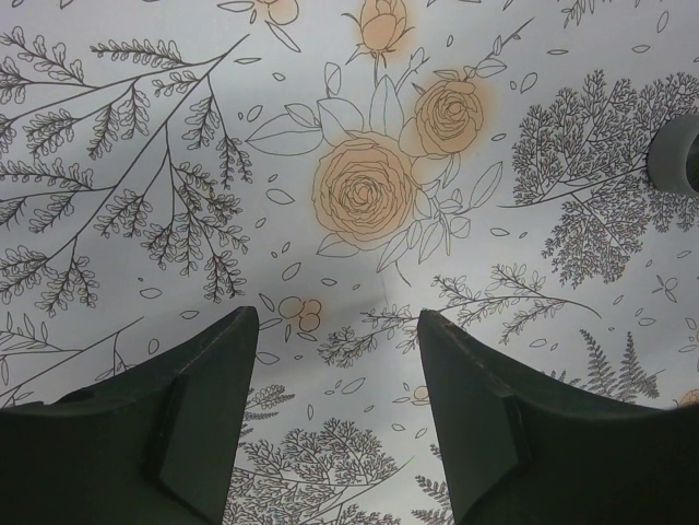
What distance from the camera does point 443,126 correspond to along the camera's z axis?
0.156 meters

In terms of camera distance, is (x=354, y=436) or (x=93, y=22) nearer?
(x=93, y=22)

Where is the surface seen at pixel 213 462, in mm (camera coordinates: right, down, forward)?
(-31, 47, 102)

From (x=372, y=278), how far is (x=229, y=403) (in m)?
0.075

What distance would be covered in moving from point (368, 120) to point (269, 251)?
0.058 m

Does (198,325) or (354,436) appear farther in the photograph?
(354,436)

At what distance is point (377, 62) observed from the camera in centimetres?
14.5

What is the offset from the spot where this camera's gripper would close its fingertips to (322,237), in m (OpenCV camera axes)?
(-0.005, -0.029, 0.009)

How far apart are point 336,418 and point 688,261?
0.594 feet

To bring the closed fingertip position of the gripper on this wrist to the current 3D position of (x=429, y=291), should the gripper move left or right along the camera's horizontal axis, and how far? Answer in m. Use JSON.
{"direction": "right", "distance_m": 0.038}

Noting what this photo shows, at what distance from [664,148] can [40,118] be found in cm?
22.7

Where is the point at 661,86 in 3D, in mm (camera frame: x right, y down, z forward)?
(129, -72, 171)

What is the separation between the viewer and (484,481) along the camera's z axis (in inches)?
3.29

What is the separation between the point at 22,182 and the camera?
132 millimetres

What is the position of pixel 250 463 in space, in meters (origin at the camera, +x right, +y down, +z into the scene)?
(-0.038, 0.083, 0.180)

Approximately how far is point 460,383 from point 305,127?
0.316 ft

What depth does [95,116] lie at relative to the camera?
13.1 centimetres

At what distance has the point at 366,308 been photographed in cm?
17.1

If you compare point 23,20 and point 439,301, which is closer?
point 23,20

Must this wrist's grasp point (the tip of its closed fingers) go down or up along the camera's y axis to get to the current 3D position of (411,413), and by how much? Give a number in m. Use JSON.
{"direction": "down", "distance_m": 0.048}

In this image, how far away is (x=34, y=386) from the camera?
151mm

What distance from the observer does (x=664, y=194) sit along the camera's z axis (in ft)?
0.613

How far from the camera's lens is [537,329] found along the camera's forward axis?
0.634 feet

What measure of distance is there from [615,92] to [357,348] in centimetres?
14.4

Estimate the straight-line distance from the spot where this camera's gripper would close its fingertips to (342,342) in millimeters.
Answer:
27

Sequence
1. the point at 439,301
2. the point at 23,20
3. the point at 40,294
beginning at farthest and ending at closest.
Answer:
the point at 439,301
the point at 40,294
the point at 23,20

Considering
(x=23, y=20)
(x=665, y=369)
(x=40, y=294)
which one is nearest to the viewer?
(x=23, y=20)
